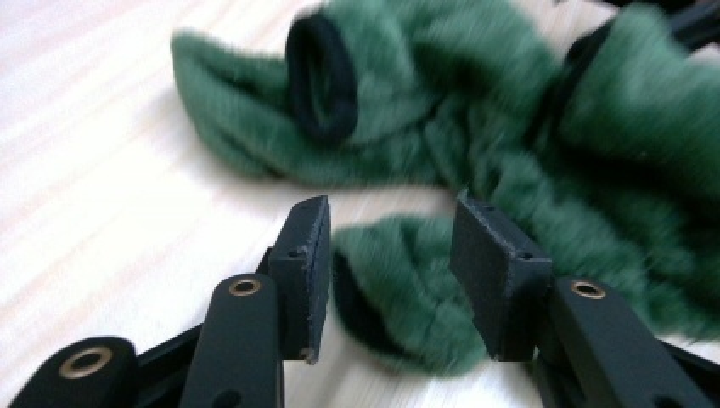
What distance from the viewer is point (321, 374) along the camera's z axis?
0.441ft

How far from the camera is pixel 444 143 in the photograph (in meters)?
0.172

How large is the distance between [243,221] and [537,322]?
0.126m

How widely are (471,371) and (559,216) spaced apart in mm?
67

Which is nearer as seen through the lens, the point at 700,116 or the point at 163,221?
the point at 700,116

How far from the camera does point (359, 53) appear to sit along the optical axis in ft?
0.479

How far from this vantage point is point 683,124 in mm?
119

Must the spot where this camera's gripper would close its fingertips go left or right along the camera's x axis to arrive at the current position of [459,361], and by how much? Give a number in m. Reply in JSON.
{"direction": "right", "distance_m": 0.023}

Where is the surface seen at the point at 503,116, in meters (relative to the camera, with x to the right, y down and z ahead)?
(0.060, -0.037, 0.153)

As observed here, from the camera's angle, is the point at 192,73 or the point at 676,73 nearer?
the point at 676,73

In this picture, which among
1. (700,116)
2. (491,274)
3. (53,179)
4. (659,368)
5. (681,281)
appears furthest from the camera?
(53,179)

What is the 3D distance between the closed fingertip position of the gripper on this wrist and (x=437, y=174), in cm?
7.7

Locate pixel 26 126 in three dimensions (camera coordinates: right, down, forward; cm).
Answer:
(-16.0, -3.7, 17.5)

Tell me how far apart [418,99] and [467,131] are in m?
0.027

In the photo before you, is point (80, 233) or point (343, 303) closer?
point (343, 303)

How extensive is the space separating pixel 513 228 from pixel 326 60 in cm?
9.7

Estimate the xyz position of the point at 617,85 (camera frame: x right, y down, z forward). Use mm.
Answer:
(88, -40, 124)

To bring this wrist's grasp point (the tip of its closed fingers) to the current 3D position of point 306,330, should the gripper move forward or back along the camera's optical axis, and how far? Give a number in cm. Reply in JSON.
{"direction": "back", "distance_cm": 4.0}

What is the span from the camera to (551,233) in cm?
13.7

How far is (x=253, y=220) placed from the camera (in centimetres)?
16.5

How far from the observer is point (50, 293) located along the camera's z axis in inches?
5.37

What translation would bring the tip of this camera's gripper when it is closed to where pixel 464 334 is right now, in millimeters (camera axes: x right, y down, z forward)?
(25, 35, 7)

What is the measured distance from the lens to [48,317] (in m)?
0.132

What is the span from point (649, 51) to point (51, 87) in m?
0.267

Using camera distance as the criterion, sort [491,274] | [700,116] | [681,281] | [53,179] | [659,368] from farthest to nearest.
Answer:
1. [53,179]
2. [681,281]
3. [700,116]
4. [491,274]
5. [659,368]

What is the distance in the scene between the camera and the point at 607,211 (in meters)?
0.141

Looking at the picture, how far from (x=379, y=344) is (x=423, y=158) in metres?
0.087
